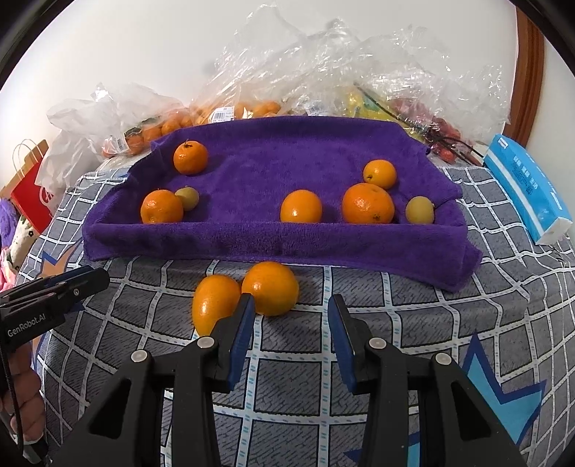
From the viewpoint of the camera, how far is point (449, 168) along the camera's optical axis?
237 millimetres

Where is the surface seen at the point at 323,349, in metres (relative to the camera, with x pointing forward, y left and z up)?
(0.120, -0.021, -0.068)

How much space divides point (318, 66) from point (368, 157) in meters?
0.191

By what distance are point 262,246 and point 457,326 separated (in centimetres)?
14.3

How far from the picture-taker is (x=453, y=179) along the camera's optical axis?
0.225 metres

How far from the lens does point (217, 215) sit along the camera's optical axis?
0.664 feet

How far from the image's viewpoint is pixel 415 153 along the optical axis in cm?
21.3

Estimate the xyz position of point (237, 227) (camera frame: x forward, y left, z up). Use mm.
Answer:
(146, 33, 4)

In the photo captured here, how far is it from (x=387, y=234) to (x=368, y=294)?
0.042 metres

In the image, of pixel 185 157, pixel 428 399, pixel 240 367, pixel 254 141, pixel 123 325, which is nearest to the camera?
pixel 428 399

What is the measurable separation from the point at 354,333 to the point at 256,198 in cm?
16.3

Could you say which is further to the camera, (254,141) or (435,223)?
(254,141)

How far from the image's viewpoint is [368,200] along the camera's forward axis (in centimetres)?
16.0

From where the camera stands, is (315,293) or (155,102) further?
(155,102)

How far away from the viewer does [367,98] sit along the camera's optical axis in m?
0.284

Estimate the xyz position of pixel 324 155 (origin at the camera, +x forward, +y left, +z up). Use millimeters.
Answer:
(263, -45, 96)

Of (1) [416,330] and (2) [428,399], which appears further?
(1) [416,330]

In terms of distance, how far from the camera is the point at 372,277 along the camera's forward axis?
0.492 feet

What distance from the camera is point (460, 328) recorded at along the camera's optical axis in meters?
0.104

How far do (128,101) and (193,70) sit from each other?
0.568 feet

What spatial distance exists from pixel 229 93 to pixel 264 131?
130mm

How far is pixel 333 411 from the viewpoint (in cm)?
9.4

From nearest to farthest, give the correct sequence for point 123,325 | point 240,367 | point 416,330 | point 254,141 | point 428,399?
point 428,399 < point 240,367 < point 416,330 < point 123,325 < point 254,141
